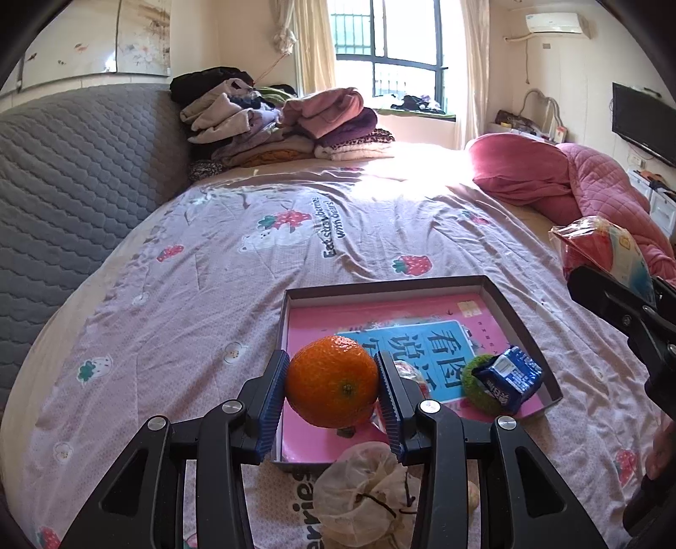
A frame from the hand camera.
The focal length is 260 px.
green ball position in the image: (472, 381)
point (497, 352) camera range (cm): 27.3
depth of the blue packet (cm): 20.0
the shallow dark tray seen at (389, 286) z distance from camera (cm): 35.2
